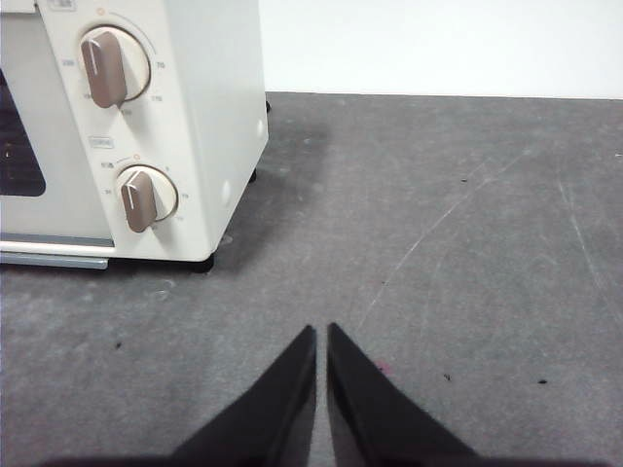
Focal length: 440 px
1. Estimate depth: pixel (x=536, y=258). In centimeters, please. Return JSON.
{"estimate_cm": 33.9}
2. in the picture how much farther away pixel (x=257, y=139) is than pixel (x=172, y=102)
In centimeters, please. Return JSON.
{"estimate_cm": 16.9}
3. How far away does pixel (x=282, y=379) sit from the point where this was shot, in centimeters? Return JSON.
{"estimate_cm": 8.8}
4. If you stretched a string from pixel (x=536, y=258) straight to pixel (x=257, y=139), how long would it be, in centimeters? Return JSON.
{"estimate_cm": 25.4}
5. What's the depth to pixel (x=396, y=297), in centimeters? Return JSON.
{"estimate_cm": 30.2}
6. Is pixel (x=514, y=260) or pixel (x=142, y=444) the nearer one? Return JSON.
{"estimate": "pixel (x=142, y=444)"}
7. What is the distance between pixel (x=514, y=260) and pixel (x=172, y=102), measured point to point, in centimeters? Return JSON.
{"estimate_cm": 26.5}
